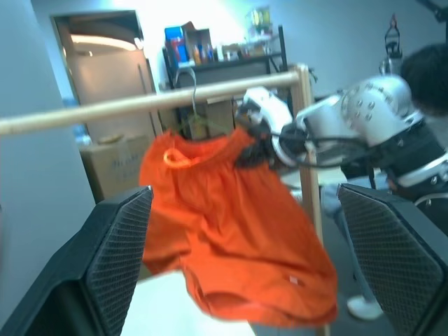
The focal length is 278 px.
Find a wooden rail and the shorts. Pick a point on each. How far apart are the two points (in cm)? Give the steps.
Wooden rail: at (140, 105), depth ~ 47.3 cm
Shorts: at (235, 230), depth ~ 45.7 cm
Gap in the image plane ~ 26.6 cm
Depth gap = 47.3 - 45.7 = 1.6 cm
Straight-line distance = sqrt(gap in the image plane**2 + depth gap**2) = sqrt(26.6**2 + 1.6**2) = 26.6 cm
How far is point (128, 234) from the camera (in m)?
0.079
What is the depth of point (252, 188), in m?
0.454
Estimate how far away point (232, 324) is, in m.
0.356
